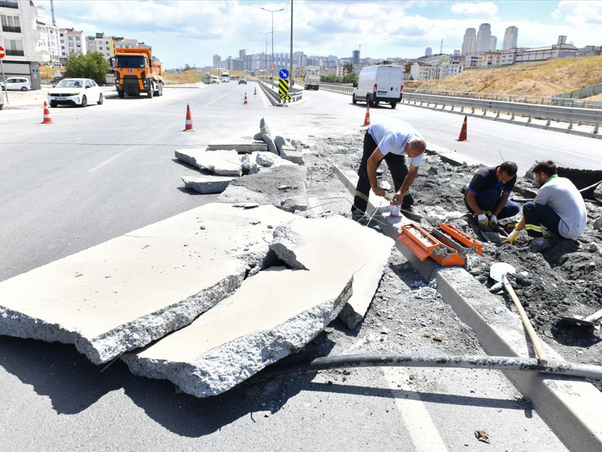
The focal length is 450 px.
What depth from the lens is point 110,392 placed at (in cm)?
279

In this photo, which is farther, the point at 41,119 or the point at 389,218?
the point at 41,119

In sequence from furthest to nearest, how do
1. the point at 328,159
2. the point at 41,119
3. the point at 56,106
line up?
the point at 56,106
the point at 41,119
the point at 328,159

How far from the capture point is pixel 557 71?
62007 millimetres

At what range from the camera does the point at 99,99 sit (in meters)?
28.8

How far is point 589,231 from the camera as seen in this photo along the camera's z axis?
5.62 metres

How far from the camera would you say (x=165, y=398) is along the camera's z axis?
9.05 ft

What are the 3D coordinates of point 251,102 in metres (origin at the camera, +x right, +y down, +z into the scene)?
(-3.85, -9.58, 34.86)

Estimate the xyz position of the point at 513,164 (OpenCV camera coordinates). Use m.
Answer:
(2.69, -0.78, 5.71)

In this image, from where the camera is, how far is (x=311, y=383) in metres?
2.96

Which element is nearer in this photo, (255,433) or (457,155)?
(255,433)

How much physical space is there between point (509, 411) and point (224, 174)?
21.7 ft

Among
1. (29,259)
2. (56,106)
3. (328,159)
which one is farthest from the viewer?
(56,106)

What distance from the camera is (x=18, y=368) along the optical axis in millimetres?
2979

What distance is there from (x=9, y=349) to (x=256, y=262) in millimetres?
1928

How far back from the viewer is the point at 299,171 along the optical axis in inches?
324

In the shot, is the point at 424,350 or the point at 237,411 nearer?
the point at 237,411

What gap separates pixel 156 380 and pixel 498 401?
218 centimetres

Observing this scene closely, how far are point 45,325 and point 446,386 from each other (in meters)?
2.63

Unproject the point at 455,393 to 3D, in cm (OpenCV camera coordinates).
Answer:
(99, 108, 291)

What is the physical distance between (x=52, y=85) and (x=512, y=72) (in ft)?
217

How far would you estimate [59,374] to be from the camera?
293 cm

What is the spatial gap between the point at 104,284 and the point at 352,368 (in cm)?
197
